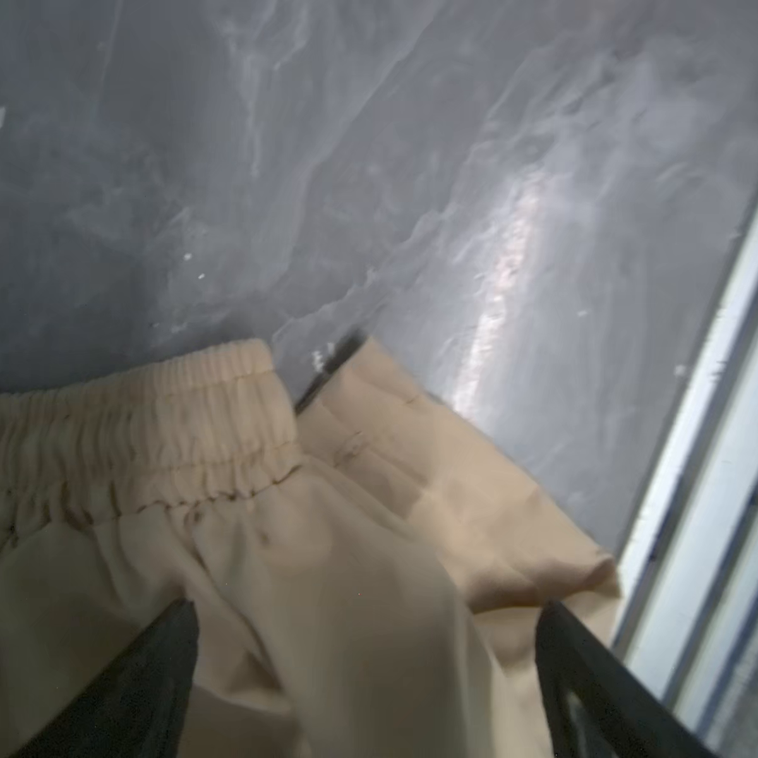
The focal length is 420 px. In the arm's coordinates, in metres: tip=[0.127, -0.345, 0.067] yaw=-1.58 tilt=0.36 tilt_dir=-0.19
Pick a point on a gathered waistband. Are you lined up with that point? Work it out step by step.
Gathered waistband: pixel (175, 433)
Going straight down, the gripper lands at: (354, 523)
Error right in the image ≈ -0.051 m
Error up in the image ≈ 0.034 m
Image right, in the arm's axes = (cos(yaw), sin(yaw)) = (cos(-1.58), sin(-1.58)) = (-0.009, -1.000)
Image up, in the arm's axes = (-sin(yaw), cos(yaw)) = (1.000, -0.009)
Move = error right × image right + error up × image up = -0.051 × (-0.009, -1.000) + 0.034 × (1.000, -0.009) = (0.034, 0.051) m
Goal = tip + move = (0.127, -0.345) + (0.034, 0.051) = (0.161, -0.294) m
Distance to move = √(0.034² + 0.051²) = 0.061 m
Lined up (within 0.02 m)? 0.061 ≥ 0.02, so no
